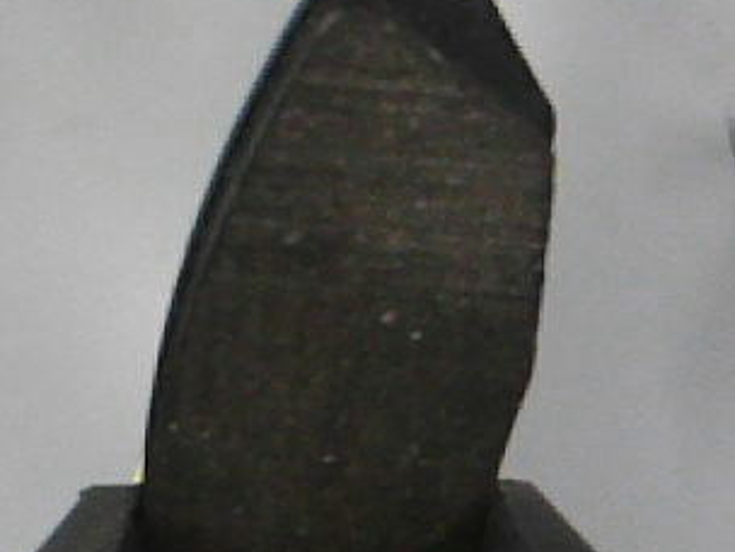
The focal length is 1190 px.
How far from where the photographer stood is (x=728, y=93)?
2.362 meters

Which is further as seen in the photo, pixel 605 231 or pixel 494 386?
pixel 605 231

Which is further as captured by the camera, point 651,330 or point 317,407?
point 651,330

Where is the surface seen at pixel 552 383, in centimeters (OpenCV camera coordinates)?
(25.3, 14.9, 165.9)

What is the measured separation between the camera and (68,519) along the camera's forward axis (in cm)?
12.9

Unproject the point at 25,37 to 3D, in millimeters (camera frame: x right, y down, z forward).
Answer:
(-716, -499, 2472)

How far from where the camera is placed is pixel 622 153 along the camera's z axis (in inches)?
85.53

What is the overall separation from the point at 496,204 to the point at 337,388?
26 mm

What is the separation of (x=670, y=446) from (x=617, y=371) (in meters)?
0.150

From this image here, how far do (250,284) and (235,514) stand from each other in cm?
2.5

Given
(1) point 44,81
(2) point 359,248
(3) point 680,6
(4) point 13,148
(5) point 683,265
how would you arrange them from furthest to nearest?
(3) point 680,6 → (1) point 44,81 → (4) point 13,148 → (5) point 683,265 → (2) point 359,248

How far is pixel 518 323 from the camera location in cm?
12.8

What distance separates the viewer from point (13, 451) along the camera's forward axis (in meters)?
1.508

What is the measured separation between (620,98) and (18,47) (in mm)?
1216

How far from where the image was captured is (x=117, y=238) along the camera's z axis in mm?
1892

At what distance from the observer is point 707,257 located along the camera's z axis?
1.917 meters

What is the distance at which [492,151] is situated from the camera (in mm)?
126

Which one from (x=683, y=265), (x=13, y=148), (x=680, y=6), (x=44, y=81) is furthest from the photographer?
(x=680, y=6)

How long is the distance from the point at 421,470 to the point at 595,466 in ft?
4.778

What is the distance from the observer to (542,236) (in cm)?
12.8

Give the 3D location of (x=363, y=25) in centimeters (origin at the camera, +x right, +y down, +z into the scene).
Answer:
(0.0, -2.6, 12.4)

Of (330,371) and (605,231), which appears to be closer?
(330,371)

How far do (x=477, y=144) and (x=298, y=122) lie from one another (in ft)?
0.062
